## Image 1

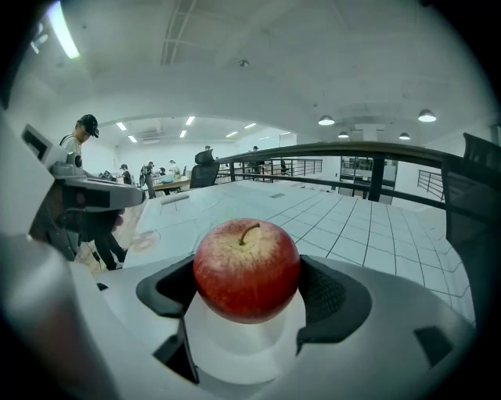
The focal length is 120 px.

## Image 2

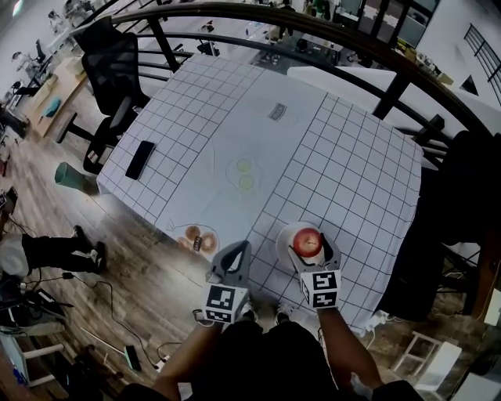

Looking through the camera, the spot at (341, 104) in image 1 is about 10 ft away.
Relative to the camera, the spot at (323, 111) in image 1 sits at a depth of 12 ft.
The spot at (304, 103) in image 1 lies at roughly 12 ft from the camera.
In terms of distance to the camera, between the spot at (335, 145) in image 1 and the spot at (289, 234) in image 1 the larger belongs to the spot at (335, 145) in image 1.
